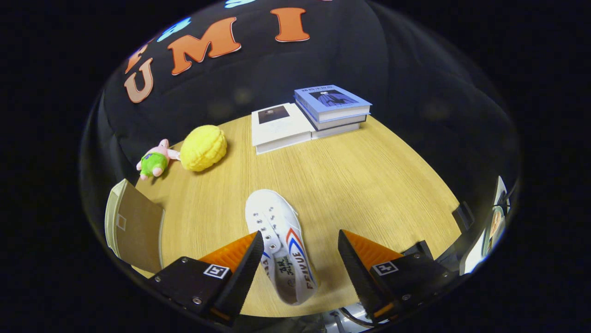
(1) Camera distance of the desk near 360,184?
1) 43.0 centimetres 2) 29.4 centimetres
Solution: 2
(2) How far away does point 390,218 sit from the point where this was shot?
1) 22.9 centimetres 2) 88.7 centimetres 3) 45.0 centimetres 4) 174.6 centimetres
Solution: 1
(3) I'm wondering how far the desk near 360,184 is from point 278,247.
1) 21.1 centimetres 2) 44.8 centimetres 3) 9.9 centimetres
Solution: 1
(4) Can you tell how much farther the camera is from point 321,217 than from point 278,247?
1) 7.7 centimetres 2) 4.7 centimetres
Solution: 1
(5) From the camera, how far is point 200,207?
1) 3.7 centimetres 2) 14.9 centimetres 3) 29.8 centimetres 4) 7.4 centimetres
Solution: 3
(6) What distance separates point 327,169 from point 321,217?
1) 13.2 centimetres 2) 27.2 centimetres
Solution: 1
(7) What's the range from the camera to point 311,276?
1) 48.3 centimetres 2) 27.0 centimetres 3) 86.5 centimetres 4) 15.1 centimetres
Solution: 4
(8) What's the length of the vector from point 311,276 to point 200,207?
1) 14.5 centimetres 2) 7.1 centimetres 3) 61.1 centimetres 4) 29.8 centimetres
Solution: 4
